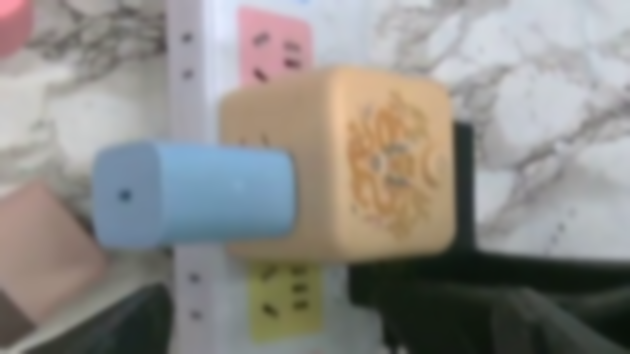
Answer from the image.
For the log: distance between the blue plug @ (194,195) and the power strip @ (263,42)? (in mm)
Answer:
72 mm
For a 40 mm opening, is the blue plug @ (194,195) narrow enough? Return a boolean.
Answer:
true
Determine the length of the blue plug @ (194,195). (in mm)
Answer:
56 mm
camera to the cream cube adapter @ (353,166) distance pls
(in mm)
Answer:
181 mm
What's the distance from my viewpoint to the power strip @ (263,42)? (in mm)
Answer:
215 mm
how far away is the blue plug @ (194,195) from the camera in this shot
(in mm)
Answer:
166 mm
